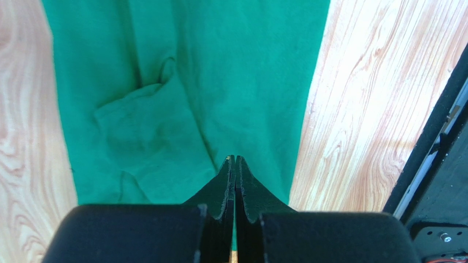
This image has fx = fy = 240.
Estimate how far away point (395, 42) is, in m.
0.187
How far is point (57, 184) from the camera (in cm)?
21.9
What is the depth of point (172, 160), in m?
0.206
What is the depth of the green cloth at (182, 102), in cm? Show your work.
True size ~ 19.5 cm
Endpoints: (58, 102), (305, 102)
Apparent size = 305 - 58 = 247 px
Distance from the camera = focal length * true size / apparent size = 240 * 19.5 / 247 = 18.9 cm
